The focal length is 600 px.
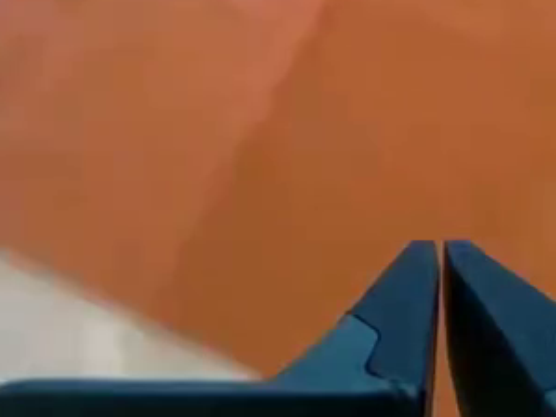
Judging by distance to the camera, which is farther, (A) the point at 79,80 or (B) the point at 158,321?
(A) the point at 79,80

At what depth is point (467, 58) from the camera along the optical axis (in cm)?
20.9

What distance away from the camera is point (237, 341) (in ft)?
0.60

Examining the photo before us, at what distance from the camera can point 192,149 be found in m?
0.20

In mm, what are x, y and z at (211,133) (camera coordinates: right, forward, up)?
(-21, 202, 25)

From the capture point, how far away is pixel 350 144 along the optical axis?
200 millimetres

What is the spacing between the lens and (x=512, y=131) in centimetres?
20.0

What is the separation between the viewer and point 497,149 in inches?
7.79

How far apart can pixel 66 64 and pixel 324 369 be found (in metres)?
0.18

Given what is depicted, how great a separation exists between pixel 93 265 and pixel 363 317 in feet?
0.43

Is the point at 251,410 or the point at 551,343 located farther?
the point at 551,343

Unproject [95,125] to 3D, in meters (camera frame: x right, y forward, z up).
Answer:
(-0.057, 0.204, 0.027)

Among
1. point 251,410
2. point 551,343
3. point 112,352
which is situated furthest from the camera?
point 112,352

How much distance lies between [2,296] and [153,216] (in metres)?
0.05

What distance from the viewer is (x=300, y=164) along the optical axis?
198 mm

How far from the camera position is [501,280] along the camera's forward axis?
82mm

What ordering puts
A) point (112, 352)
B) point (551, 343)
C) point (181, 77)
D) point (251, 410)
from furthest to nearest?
1. point (181, 77)
2. point (112, 352)
3. point (551, 343)
4. point (251, 410)

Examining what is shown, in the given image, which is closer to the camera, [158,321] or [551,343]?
[551,343]

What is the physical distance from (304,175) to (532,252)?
0.258ft

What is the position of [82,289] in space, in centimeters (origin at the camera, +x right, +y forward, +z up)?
(-5.5, 18.8, -2.3)

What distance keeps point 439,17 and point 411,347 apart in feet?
0.58

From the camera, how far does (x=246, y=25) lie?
0.21 meters

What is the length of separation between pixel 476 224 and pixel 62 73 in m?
0.14
